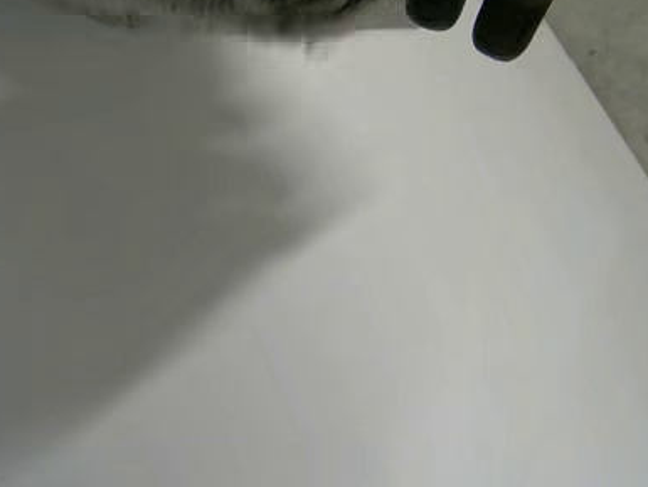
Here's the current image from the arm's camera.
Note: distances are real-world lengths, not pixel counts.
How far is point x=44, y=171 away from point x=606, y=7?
60.4 cm
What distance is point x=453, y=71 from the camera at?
40.0 cm
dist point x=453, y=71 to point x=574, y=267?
13.3 cm
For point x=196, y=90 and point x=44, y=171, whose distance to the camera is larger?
Point x=196, y=90
